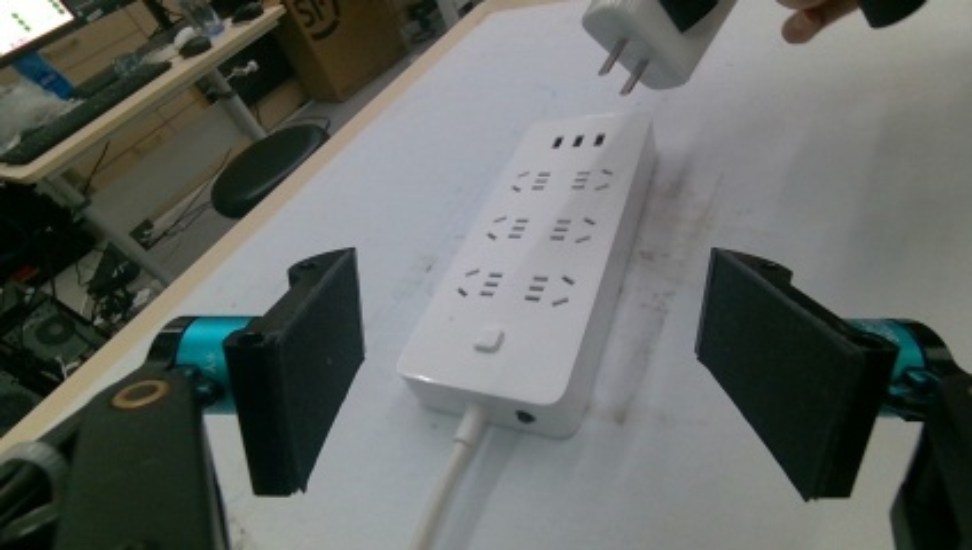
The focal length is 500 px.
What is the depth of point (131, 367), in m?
0.358
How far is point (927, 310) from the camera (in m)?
0.203
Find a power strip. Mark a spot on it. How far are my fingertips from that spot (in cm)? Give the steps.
Where the fingertips would meet: pixel (531, 303), depth ≈ 11.2 cm
Power strip: pixel (505, 349), depth ≈ 22.2 cm
Ahead = object depth - fingertip depth = 22.2 - 11.2 = 11.0 cm
Right of the fingertips ≈ -0.1 cm
Down from the fingertips ≈ 2.7 cm
Distance = sqrt(ahead^2 + right^2 + down^2) = sqrt(11.0^2 + (-0.1)^2 + 2.7^2) = 11.3 cm
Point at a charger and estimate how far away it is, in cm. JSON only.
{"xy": [656, 33], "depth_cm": 18.6}
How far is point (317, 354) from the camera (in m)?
0.083
